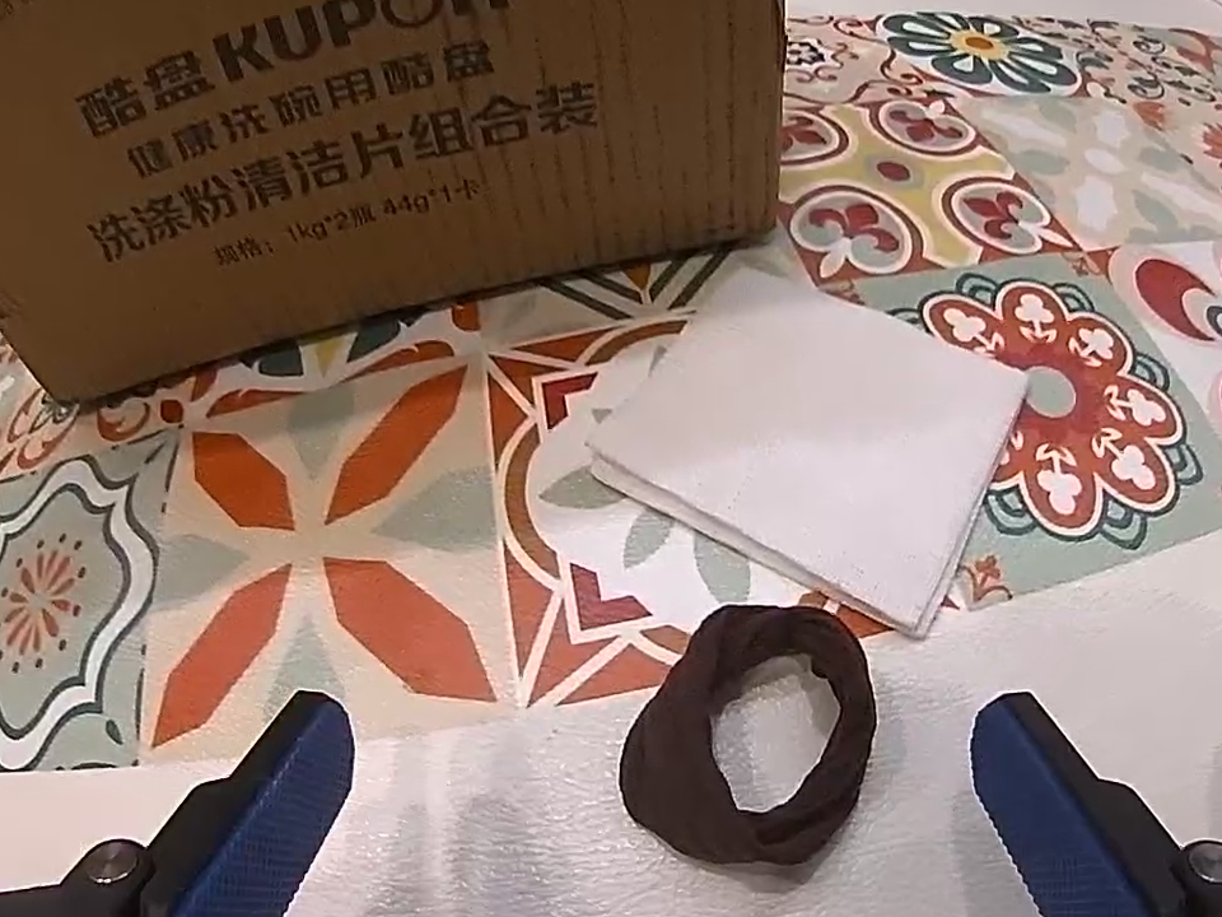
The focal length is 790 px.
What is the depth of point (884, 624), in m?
0.151
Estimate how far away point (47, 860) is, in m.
0.125
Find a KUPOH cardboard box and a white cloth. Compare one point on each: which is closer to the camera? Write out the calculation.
KUPOH cardboard box: at (419, 8), depth ≈ 13.9 cm
White cloth: at (801, 427), depth ≈ 17.6 cm
Compare the depths: 13.9 < 17.6
Closer to the camera: KUPOH cardboard box
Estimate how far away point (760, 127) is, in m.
0.184
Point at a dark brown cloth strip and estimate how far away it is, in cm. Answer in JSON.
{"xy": [674, 790], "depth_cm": 12.7}
